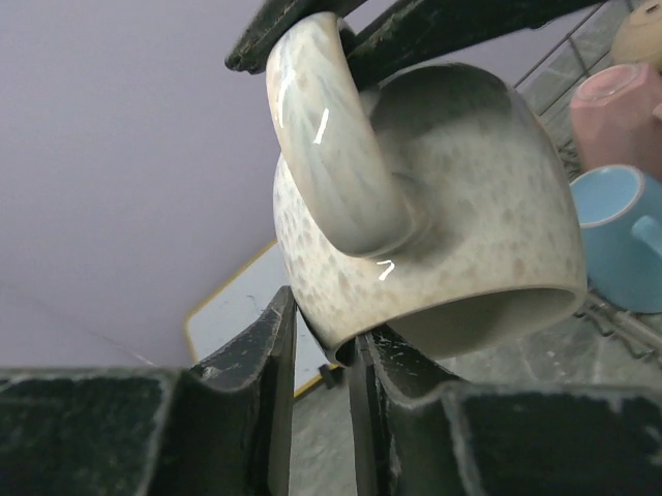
quick q: pixel 588,217 under 0.2 m from the cam? Yes or no?
=> no
Which lies at the greater depth: pixel 568,74 or the pink mug seen at 615,109? Answer in a sentence.
=> Between pixel 568,74 and the pink mug seen at 615,109, the object deeper in the scene is pixel 568,74.
Estimate how far from the lens pixel 609,349 is. I need it in m. Tell me briefly.
=> Pixel 609,349 appears at a camera distance of 0.329 m.
How far from the camera would you say the blue mug seen at 621,233 is? I need it in m. Answer in a sentence.
=> The distance from the camera to the blue mug seen at 621,233 comes out to 0.276 m.
